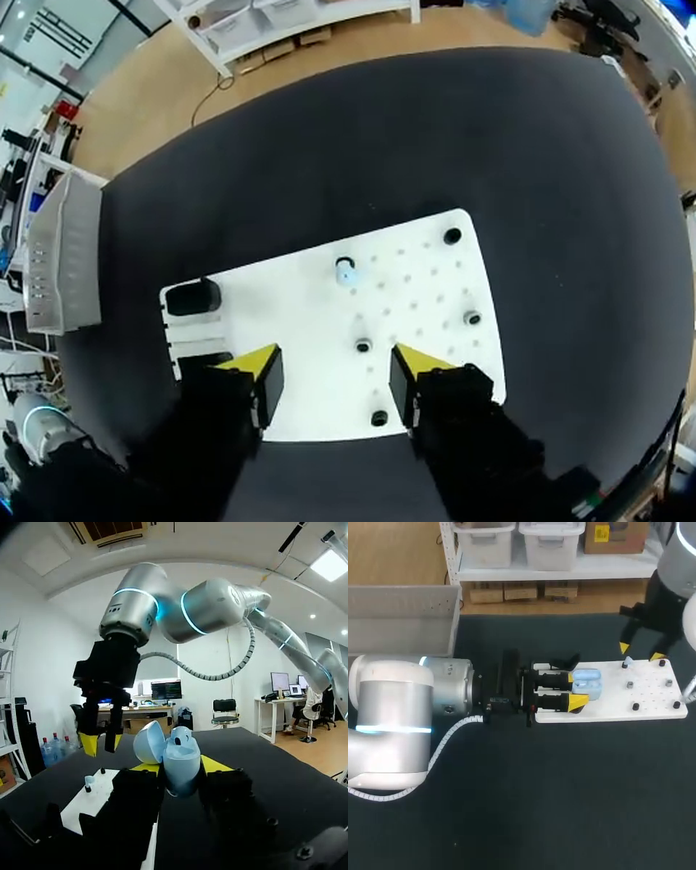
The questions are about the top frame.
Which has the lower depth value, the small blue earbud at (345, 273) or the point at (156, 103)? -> the small blue earbud at (345, 273)
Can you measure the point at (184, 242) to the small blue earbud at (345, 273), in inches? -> 6.9 inches
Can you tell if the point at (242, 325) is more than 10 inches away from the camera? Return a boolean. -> false
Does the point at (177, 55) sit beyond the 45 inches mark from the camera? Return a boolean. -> true
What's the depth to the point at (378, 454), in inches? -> 7.2 inches
